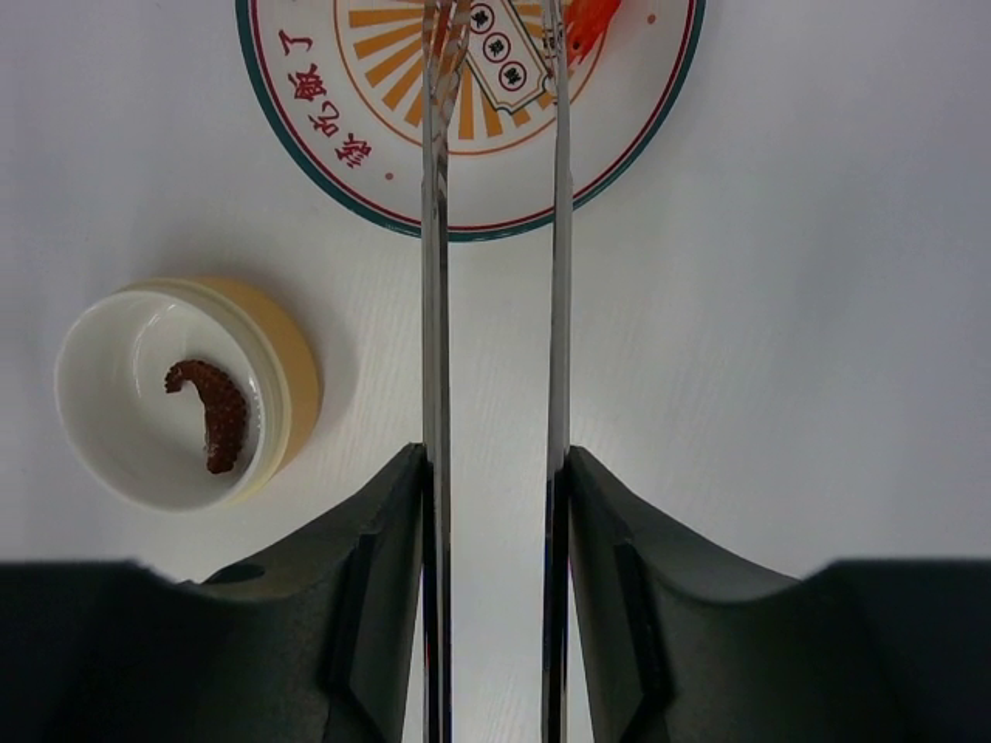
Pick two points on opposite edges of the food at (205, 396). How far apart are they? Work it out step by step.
True size ≈ 5.6 cm
Endpoints: (186, 359), (237, 455)
Size in the image = √((237 - 186)² + (455 - 359)²) = 109 px
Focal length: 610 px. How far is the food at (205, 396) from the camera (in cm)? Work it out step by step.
Depth = focal length × true size / size in the image = 610 × 5.6 / 109 = 31.3 cm
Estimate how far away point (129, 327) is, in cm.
31.5
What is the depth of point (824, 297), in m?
0.276
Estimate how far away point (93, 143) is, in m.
0.310
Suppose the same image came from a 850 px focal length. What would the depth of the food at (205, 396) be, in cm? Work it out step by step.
Depth = focal length × true size / size in the image = 850 × 5.6 / 109 = 43.7 cm
